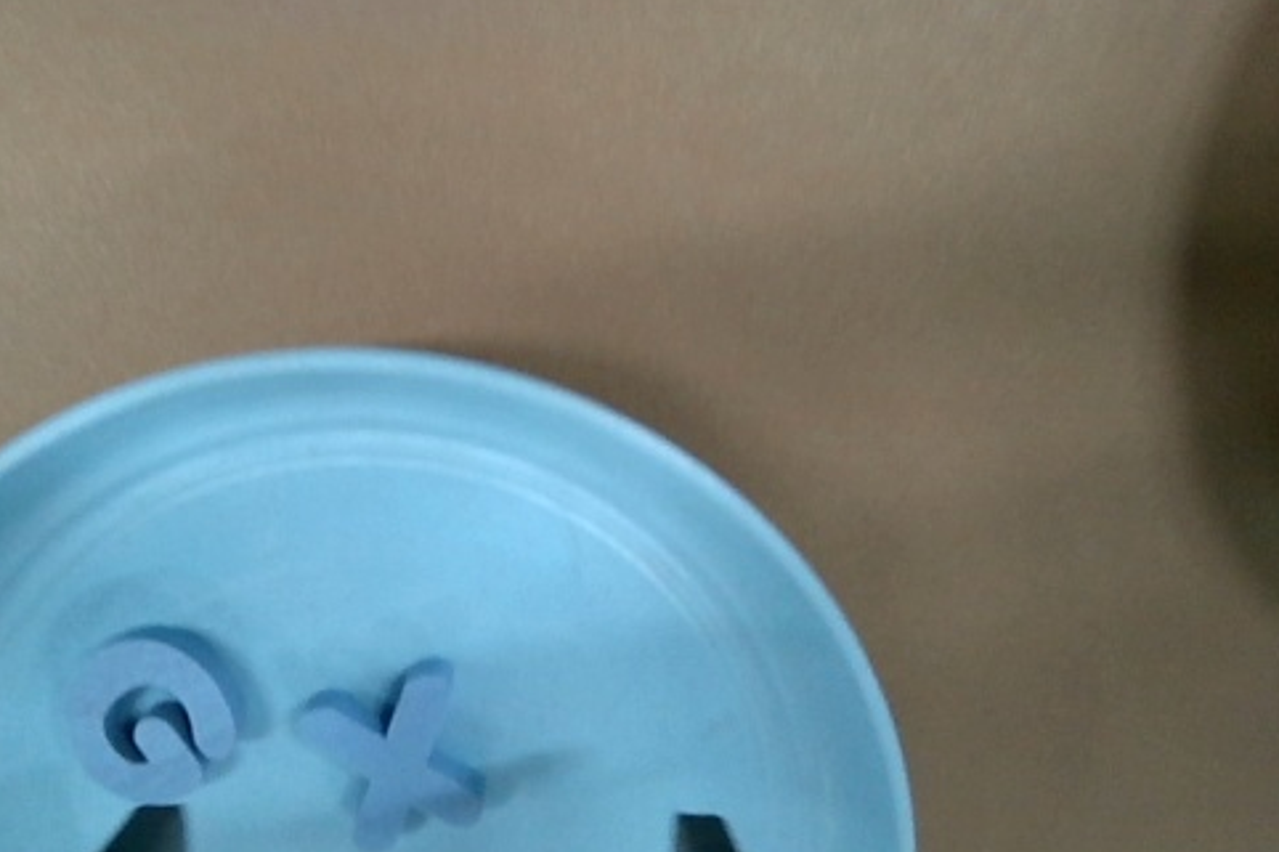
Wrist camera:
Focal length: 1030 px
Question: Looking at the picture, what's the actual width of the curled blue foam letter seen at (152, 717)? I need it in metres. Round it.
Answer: Looks like 0.03 metres.

